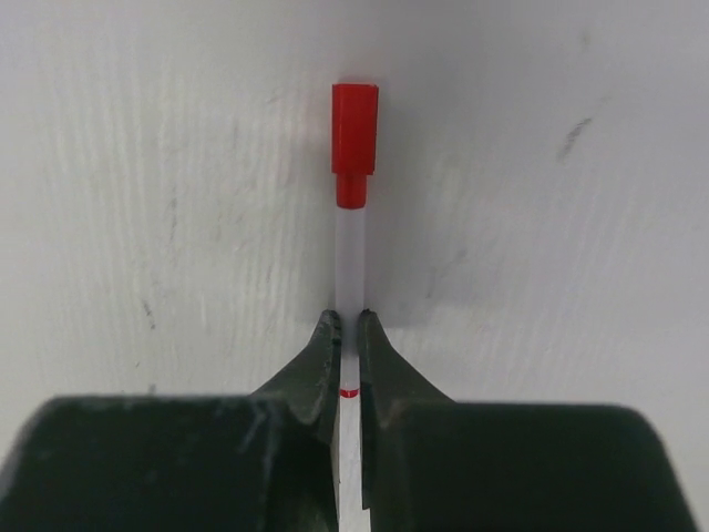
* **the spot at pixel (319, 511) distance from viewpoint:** 2.6 inches
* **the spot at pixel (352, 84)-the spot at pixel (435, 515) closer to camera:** the spot at pixel (435, 515)
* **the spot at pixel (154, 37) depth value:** 4.6 inches
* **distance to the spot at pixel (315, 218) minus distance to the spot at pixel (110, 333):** -0.8 inches
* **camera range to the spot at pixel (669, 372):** 6.1 inches
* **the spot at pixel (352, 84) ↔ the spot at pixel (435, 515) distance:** 4.2 inches
